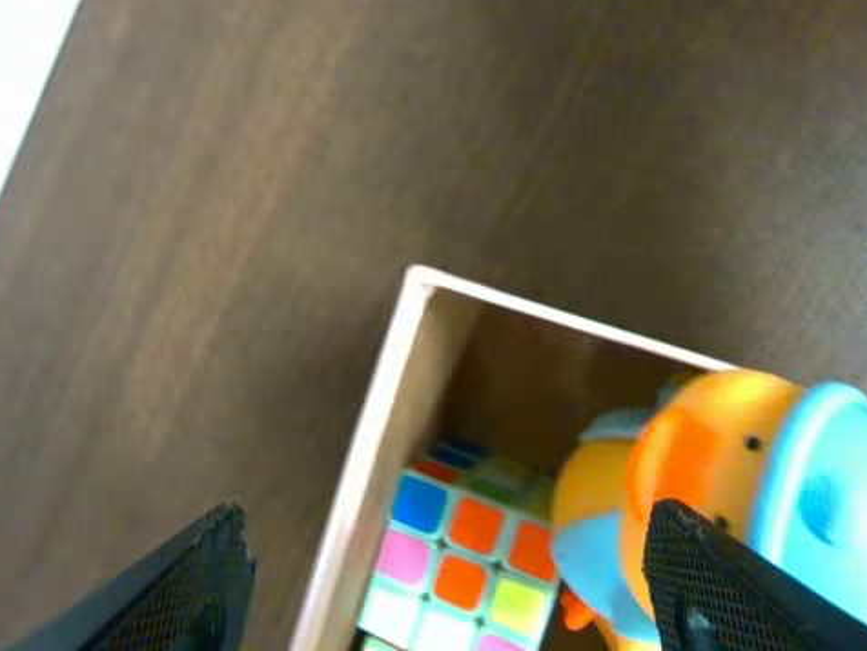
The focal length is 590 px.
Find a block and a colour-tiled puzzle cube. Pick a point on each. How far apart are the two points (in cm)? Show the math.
Block: at (405, 562), depth ~ 18.7 cm
Colour-tiled puzzle cube: at (461, 593), depth ~ 18.3 cm
Offset across the image ~ 2.0 cm
Depth offset = 18.7 - 18.3 = 0.4 cm
Distance = sqrt(offset across the image**2 + depth offset**2) = sqrt(2.0**2 + 0.4**2) = 2.0 cm
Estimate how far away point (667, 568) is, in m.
0.087
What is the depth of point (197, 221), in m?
0.275
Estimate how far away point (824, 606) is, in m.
0.061
